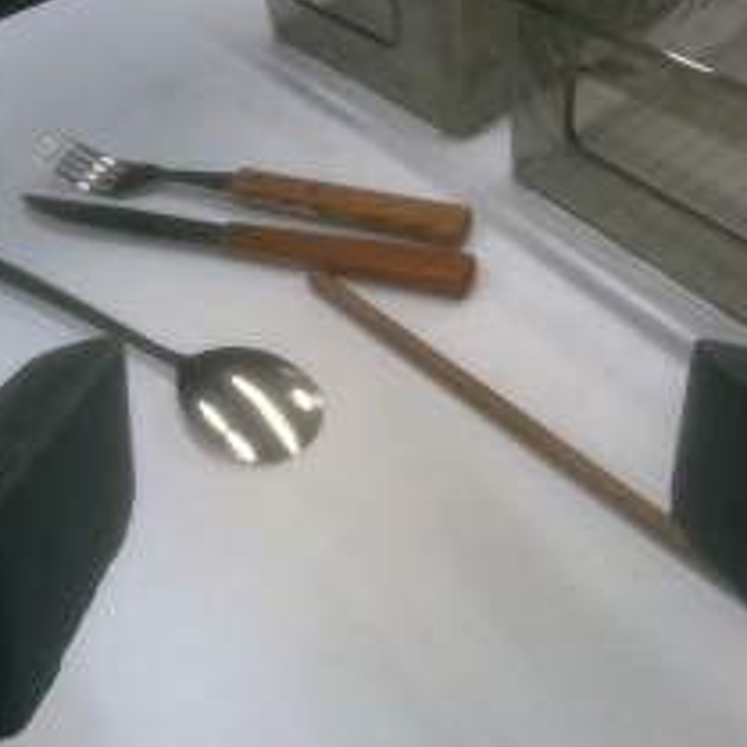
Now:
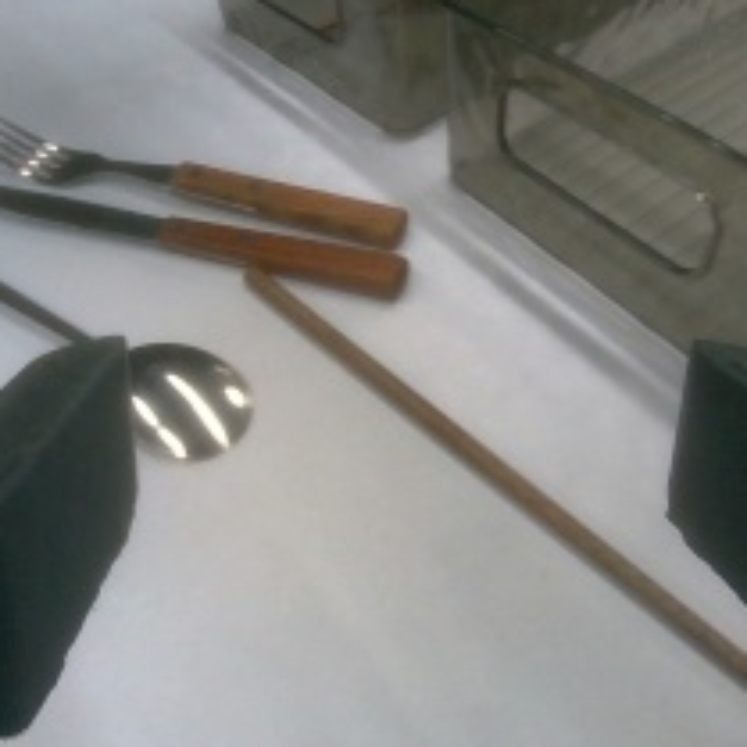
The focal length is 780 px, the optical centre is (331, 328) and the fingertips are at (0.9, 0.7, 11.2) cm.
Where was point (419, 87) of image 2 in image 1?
[479, 85]
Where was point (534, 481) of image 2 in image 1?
[621, 477]
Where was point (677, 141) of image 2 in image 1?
out of view
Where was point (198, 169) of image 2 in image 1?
[256, 175]
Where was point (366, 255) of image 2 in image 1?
[431, 254]
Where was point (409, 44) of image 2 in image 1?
[467, 42]
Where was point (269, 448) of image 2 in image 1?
[341, 450]
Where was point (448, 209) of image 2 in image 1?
[513, 205]
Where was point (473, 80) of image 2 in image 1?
[538, 72]
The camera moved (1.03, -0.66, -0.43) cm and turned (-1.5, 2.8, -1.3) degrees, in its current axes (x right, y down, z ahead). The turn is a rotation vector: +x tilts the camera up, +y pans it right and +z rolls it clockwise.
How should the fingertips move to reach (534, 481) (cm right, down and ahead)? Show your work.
Match in image 1: (621, 477)
Lens distortion: small
Without the rotation = (621, 477) rotated by (1.5, -2.8, 1.3) degrees = (574, 460)
Shift in x = 574 - 534 = 40 px
Pixels from centre = 574 - 331 = 243 px
Depth = (focal length * move right - pixels from centre * move ahead) / shift = (780 * 1.03 - 243 * (-0.43)) / 40 = (803.4 - (-104.49)) / 40 = 907.89 / 40 = 22.7 cm
Right of the camera = (x - centre x) * depth / focal length = (534 - 331) * 22.7 / 780 = 5.9 cm
Down from the camera = (y - centre y) * depth / focal length = (481 - 328) * 22.7 / 780 = 4.5 cm
Offset = (right, down, depth) - fingertips = (5.9, 4.5, 22.7) - (0.9, 0.7, 11.2) = (5.0, 3.8, 11.5) cm
Would closing now pinch that exact spot? no
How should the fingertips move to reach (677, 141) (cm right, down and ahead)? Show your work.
Match in image 1: out of view, so can't triangulate
Depth by eye ≈ 20.0 cm
Right of the camera = (x - centre x) * depth / focal length = (677 - 331) * 20.0 / 780 = 8.9 cm
Down from the camera = (y - centre y) * depth / focal length = (141 - 328) * 20.0 / 780 = -4.8 cm
Offset = (right, down, depth) - fingertips = (8.9, -4.8, 20.0) - (0.9, 0.7, 11.2) = (8.0, -5.5, 8.8) cm
Would closing now pinch that exact spot? no
